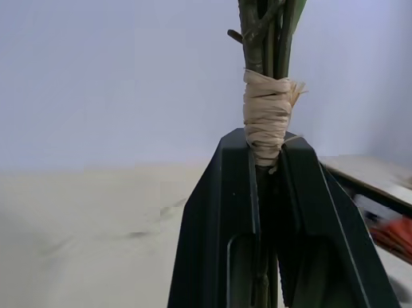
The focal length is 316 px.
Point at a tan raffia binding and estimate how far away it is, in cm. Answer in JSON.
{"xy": [268, 114], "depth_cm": 7.6}
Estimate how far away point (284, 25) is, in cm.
7.3
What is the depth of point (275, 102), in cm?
7.5
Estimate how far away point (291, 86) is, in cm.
7.7
